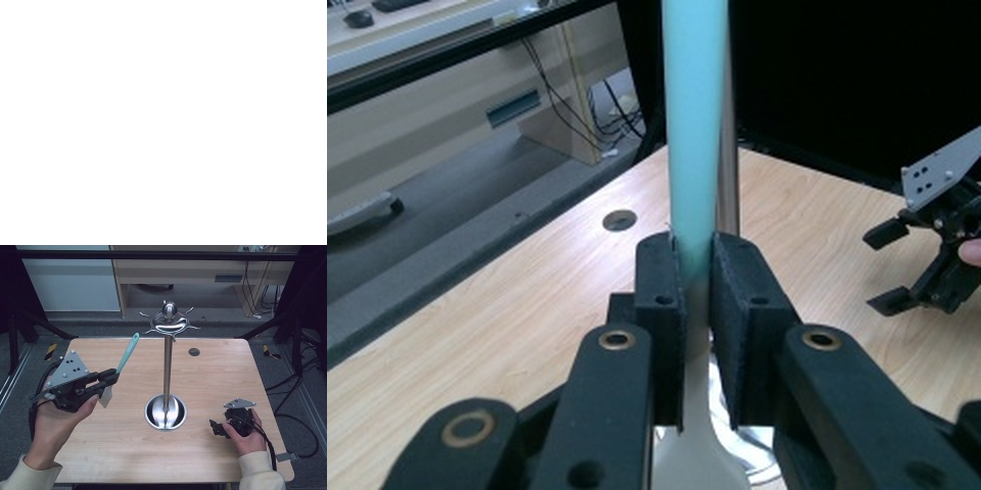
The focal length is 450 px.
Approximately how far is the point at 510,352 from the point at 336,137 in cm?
107.6

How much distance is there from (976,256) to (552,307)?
415 millimetres

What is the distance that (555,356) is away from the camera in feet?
1.537

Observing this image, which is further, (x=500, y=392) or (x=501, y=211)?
(x=501, y=211)

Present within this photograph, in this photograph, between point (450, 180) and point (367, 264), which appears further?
point (450, 180)

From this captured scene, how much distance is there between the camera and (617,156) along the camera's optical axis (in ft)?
6.297

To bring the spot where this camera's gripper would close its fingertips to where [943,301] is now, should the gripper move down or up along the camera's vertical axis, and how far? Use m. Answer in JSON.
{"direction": "down", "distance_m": 0.038}

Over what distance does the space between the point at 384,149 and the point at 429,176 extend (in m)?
0.750

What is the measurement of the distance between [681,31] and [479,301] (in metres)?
0.530

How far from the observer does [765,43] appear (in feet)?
3.315

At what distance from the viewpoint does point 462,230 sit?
5.454ft

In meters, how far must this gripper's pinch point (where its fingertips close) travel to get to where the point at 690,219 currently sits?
0.022

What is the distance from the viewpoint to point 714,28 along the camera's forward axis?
74 millimetres

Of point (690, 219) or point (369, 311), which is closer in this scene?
point (690, 219)

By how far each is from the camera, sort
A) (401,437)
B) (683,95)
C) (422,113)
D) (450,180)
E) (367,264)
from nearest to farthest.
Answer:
(683,95)
(401,437)
(422,113)
(367,264)
(450,180)

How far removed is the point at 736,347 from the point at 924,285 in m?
0.362

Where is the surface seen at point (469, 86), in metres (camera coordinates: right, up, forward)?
(-0.583, 0.499, 1.385)

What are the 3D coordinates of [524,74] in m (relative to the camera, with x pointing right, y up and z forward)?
(-0.443, 0.582, 1.504)

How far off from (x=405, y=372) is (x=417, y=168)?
1.084 meters

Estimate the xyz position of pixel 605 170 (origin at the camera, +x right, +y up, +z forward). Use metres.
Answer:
(-0.200, 0.310, 1.848)

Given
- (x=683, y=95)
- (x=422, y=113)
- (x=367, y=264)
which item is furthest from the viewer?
(x=367, y=264)

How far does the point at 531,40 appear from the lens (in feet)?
4.795

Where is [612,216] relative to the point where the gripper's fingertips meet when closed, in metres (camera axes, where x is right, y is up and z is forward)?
(-0.068, 0.047, 0.524)

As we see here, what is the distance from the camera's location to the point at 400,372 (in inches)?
18.80

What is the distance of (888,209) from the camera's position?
22.59 inches

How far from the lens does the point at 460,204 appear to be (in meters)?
1.792

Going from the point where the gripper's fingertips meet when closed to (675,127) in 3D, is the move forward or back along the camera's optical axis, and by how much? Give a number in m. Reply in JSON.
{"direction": "back", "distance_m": 0.028}
